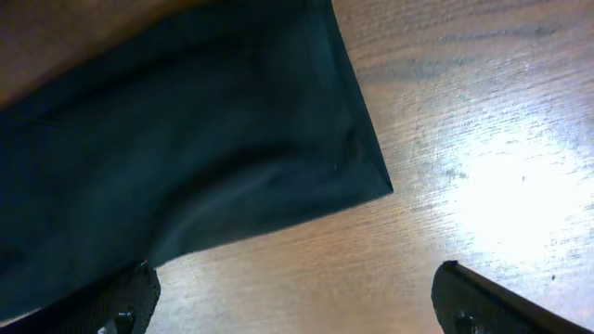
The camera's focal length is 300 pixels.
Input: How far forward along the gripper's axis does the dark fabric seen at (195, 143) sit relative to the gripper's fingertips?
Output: approximately 0.09 meters
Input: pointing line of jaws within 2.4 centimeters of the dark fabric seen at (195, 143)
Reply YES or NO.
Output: NO
